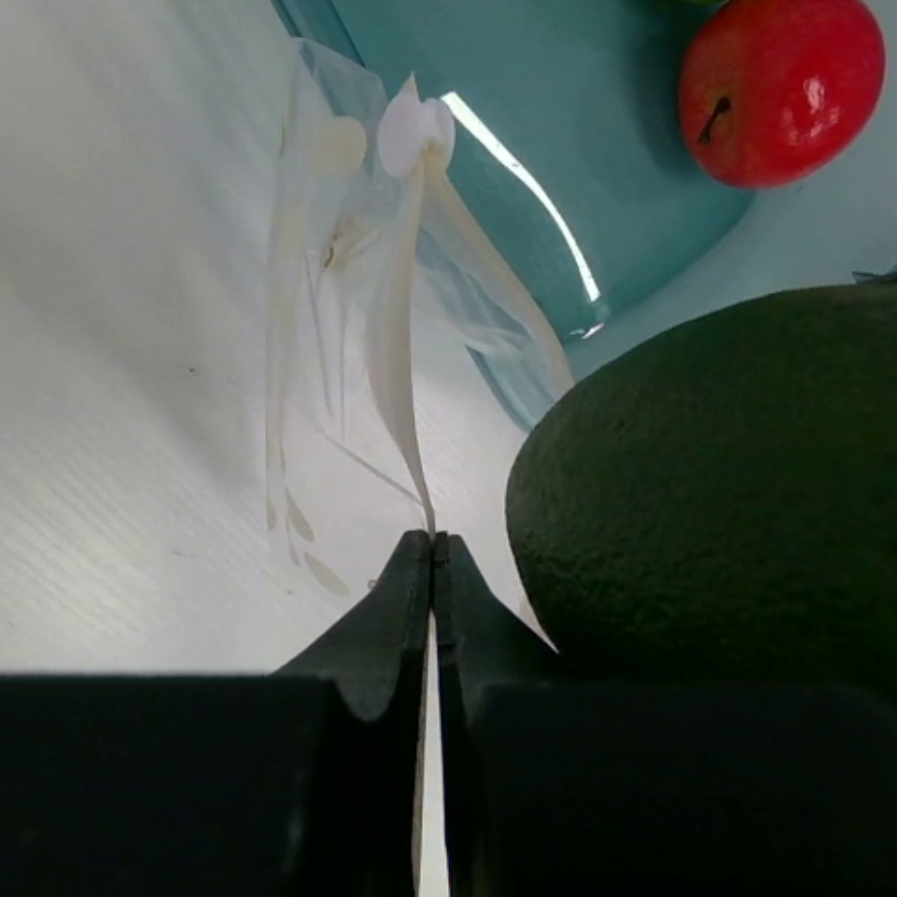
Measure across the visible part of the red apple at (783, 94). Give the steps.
Actual span: about 7.8 cm
Edge pixels: (679, 94), (879, 94)
Span in pixels = 879 - 679 = 200 px
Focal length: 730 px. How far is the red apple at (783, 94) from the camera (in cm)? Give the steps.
Distance = focal length * actual span / span in pixels = 730 * 7.8 / 200 = 28.5 cm
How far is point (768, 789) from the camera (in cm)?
3.0
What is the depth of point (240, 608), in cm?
31.9
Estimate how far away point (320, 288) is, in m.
0.29
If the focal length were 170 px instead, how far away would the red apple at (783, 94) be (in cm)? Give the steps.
Distance = focal length * actual span / span in pixels = 170 * 7.8 / 200 = 6.6 cm
